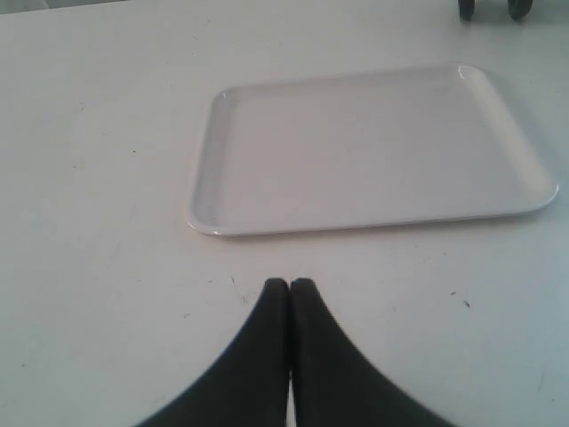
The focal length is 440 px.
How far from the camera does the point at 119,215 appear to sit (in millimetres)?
329

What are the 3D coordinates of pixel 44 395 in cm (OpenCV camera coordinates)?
(-12.6, 10.6, 23.3)

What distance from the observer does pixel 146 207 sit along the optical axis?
1.093 ft

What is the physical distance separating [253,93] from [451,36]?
23.2 centimetres

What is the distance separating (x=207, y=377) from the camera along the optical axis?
0.072 meters

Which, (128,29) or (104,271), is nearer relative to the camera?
(104,271)

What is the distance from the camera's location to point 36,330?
0.865ft

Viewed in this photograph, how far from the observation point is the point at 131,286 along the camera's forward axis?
280 mm

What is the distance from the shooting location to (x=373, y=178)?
0.329 meters

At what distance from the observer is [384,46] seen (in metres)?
0.486

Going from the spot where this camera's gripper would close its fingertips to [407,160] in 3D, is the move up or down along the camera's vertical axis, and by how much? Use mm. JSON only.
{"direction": "up", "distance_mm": 57}

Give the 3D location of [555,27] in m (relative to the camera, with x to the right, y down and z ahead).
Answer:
(0.291, -0.178, 0.473)

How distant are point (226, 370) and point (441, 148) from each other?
0.310 meters

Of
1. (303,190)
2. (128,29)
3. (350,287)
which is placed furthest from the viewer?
(128,29)

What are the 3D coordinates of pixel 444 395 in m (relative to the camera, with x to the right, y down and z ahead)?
(0.078, 0.097, 0.212)

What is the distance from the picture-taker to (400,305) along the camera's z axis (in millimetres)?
250

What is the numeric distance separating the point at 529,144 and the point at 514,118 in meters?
0.033

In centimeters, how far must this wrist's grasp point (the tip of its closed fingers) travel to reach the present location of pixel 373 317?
14.1

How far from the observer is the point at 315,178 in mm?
336

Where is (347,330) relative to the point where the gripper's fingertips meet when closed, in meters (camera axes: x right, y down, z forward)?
(0.034, 0.044, 0.123)

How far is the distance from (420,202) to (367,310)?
9.6 centimetres

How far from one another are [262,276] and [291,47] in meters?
0.324

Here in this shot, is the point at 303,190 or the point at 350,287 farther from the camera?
the point at 303,190

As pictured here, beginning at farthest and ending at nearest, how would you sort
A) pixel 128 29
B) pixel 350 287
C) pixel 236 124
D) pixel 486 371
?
pixel 128 29
pixel 236 124
pixel 350 287
pixel 486 371

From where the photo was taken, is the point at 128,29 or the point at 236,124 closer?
the point at 236,124

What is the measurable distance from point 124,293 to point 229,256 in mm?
69

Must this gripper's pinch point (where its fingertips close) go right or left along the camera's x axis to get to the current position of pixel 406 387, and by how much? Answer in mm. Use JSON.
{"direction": "right", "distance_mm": 59}
